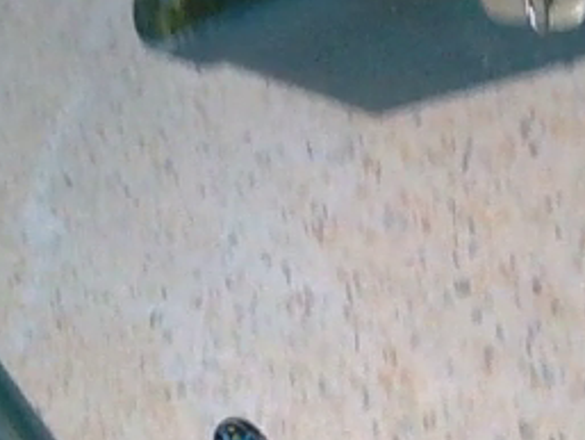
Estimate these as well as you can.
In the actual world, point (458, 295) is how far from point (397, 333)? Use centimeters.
about 2.1 cm

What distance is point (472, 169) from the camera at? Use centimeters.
about 22.4 cm

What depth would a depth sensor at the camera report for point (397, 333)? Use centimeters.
about 23.2 cm

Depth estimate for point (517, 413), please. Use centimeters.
about 20.4 cm

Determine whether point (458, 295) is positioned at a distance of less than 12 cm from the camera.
no

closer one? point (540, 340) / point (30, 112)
point (540, 340)

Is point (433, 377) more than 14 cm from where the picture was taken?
yes

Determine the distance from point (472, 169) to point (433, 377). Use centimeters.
about 5.3 cm

